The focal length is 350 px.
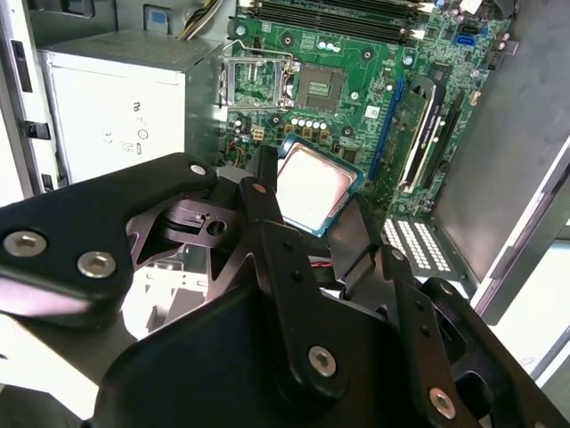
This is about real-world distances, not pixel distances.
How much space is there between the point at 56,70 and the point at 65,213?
0.569ft

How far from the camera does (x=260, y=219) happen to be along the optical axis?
9.9 centimetres

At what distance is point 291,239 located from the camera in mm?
93

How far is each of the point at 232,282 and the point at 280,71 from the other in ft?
0.91

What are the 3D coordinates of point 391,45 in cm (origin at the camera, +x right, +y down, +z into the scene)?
(9.8, -15.2, 32.0)

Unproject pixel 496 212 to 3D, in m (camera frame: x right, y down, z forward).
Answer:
(0.183, 0.001, 0.302)

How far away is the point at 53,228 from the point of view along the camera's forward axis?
0.227ft

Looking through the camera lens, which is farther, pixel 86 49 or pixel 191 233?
pixel 86 49

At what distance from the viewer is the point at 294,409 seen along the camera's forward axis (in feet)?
0.20

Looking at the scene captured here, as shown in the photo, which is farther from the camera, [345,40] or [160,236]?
[345,40]

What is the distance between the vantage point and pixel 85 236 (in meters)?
0.07

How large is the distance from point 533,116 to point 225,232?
27.9cm

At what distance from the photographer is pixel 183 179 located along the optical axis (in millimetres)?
101

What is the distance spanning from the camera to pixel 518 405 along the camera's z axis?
88 mm

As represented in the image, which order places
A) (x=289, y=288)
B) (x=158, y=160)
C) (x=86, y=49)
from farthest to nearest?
(x=86, y=49) → (x=158, y=160) → (x=289, y=288)

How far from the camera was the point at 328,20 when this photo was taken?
0.31 m

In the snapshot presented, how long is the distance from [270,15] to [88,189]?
0.929ft

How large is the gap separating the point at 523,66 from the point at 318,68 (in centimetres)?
17.2

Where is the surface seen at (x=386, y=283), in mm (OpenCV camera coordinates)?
(32, 22, 109)

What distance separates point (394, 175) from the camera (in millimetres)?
320

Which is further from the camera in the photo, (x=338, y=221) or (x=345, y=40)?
(x=345, y=40)

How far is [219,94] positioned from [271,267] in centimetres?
28.8

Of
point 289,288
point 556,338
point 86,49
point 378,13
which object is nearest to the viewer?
point 289,288
